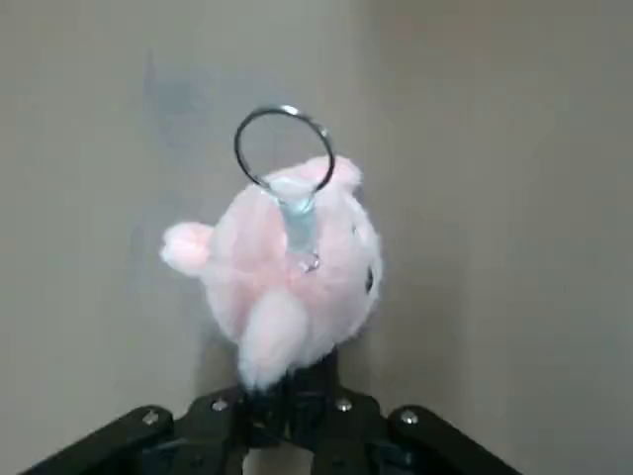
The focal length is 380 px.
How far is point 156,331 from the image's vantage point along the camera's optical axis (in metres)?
0.199

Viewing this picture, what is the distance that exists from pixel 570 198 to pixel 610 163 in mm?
33

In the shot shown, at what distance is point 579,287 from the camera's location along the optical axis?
0.212 meters

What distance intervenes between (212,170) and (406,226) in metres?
0.111

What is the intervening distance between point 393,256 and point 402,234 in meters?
0.014

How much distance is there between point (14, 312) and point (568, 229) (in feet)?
0.995

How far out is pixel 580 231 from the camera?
0.706ft

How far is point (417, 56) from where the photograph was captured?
22.1cm

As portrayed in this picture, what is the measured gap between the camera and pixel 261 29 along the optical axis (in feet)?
0.718

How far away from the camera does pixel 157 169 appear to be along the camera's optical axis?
0.682 ft

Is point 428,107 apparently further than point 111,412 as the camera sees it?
Yes

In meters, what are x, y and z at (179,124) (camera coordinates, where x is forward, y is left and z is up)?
(0.211, 0.078, 0.065)

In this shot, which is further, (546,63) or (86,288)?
(546,63)

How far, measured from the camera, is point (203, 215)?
0.676 ft

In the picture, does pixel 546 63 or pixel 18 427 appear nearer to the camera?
pixel 18 427

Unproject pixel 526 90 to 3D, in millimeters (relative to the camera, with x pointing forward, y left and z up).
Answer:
(222, -121, 89)

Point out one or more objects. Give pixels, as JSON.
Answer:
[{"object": "pink doll", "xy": [286, 282]}, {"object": "metal ring", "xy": [284, 147]}]

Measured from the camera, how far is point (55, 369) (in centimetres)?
19.5
